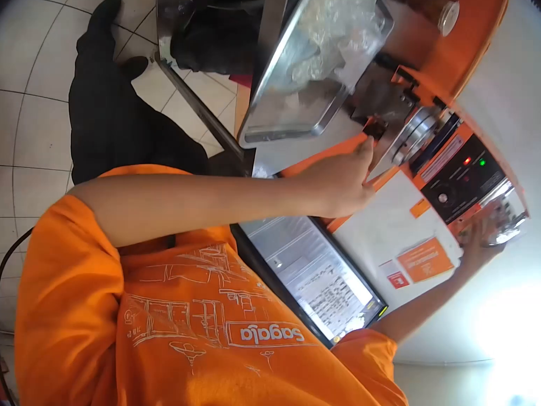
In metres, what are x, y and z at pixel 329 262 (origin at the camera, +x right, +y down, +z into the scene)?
(0.389, 0.394, 1.355)

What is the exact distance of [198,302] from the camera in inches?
8.14

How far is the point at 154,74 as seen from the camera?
0.770m

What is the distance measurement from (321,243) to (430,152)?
3.667 ft

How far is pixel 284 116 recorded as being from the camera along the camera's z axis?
0.336 meters

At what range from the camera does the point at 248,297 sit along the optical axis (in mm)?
233

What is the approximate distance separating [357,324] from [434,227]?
0.753m

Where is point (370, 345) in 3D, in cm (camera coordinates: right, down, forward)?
(17.2, 24.5, 28.4)

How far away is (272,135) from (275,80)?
98mm

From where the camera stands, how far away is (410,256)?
937 millimetres

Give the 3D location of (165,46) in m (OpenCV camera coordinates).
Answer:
(-0.419, -0.631, 0.622)

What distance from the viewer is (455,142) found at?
0.306 metres

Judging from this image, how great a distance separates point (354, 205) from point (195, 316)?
209 millimetres

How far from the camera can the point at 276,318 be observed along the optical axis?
0.222 meters

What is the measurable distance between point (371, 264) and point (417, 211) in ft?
1.727

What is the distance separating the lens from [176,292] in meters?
0.206

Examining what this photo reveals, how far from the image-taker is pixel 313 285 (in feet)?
4.018
